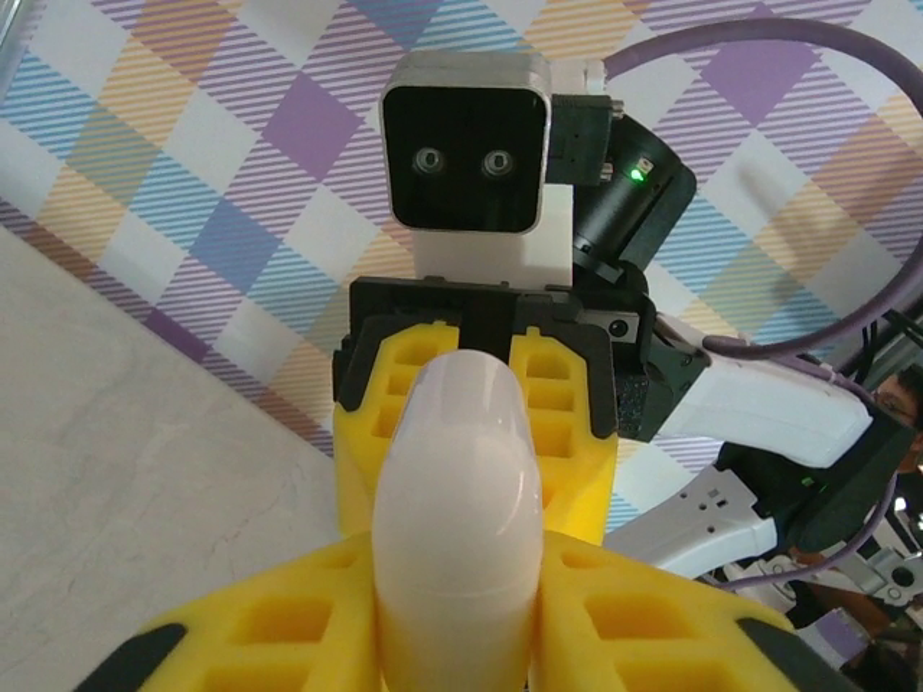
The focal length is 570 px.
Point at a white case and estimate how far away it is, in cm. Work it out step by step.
Position in the image: (459, 505)
Edges: (372, 520), (542, 520)
Span in pixels = 542 - 372 = 170 px
True span ≈ 2.0 cm
Distance = focal length × true span / span in pixels = 570 × 2.0 / 170 = 6.7 cm
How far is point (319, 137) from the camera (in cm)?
65.7
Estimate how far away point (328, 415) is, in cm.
76.4
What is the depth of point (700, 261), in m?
0.68
